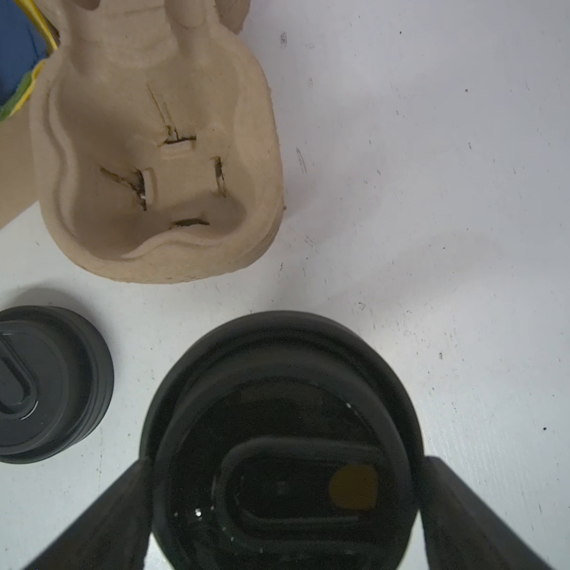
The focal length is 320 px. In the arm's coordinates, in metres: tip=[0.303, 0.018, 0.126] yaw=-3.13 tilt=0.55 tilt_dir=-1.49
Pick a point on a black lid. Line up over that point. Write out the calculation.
Black lid: at (29, 371)
Spot straight below the gripper: (274, 393)
Error right in the image ≈ -0.141 m
Error up in the image ≈ 0.016 m
Image right, in the arm's axes = (cos(yaw), sin(yaw)) = (cos(-3.13), sin(-3.13)) = (-1.000, -0.012)
Image up, in the arm's axes = (-sin(yaw), cos(yaw)) = (0.012, -1.000)
Move = error right * image right + error up * image up = -0.141 * (-1.000, -0.012) + 0.016 * (0.012, -1.000) = (0.141, -0.014) m
New position = tip + move = (0.303, 0.018) + (0.141, -0.014) = (0.444, 0.004) m
Length of the move = sqrt(0.141^2 + (-0.014)^2) = 0.142 m
Lined up before moving (within 0.02 m)? 0.142 >= 0.02, so no
